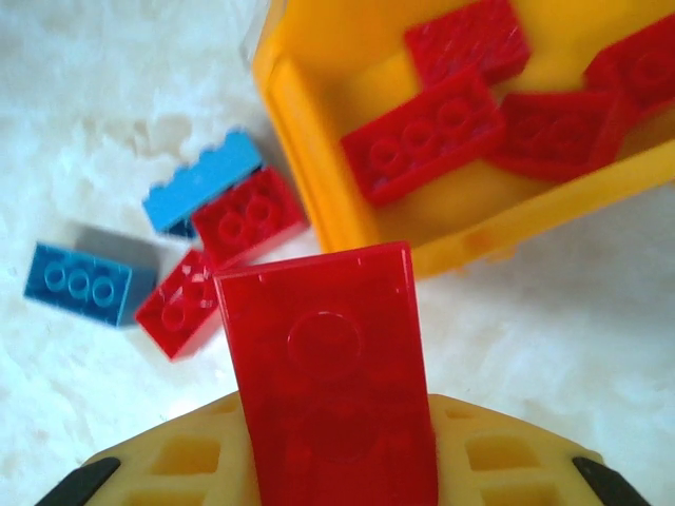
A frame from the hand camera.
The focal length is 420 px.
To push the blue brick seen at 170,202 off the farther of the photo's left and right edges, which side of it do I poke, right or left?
left
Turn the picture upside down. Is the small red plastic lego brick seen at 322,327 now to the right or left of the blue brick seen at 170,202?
left
